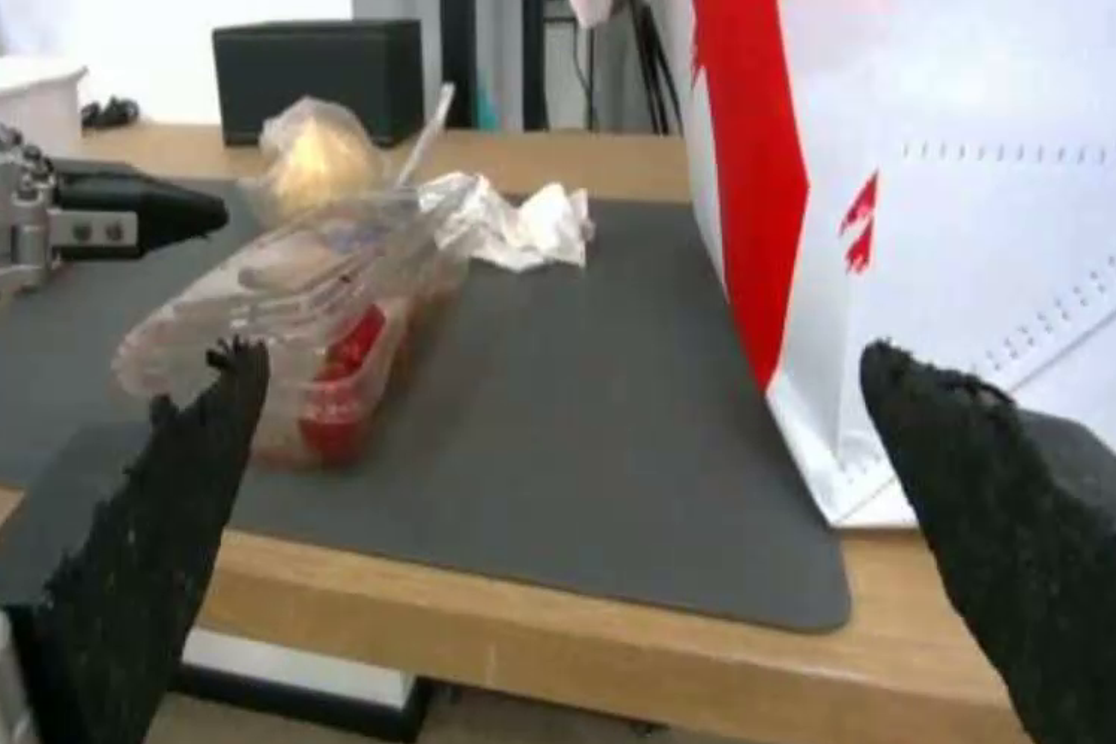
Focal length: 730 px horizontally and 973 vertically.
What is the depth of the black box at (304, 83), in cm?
80.2
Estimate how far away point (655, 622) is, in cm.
22.6
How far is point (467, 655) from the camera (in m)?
0.236
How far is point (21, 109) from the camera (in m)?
0.429
